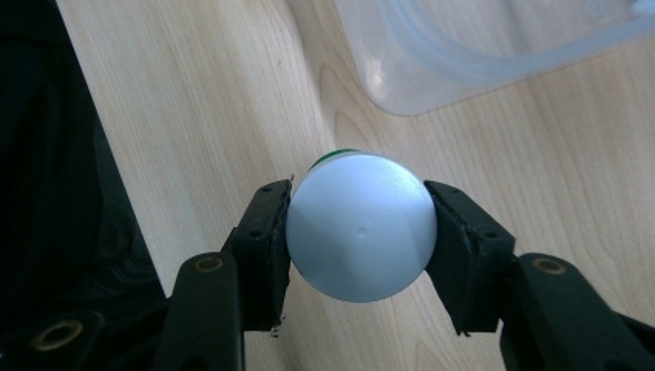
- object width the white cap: 1.5 inches
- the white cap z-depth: 3.3 inches
